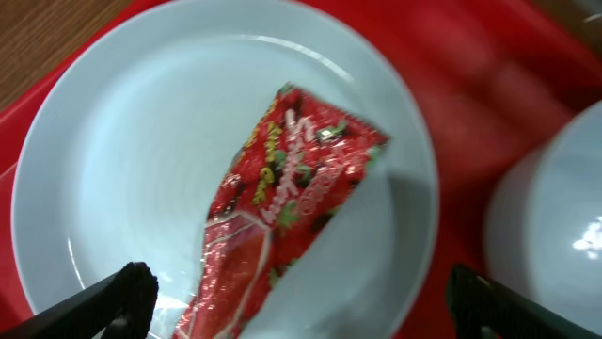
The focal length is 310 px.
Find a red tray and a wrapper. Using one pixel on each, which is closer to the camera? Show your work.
Red tray: pixel (502, 76), depth ≈ 15.8 cm
Wrapper: pixel (310, 151), depth ≈ 13.7 cm
Depths: 13.7 < 15.8
Closer to the camera: wrapper
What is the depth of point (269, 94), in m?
0.158
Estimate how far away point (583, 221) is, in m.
0.144
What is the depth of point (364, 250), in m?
0.146
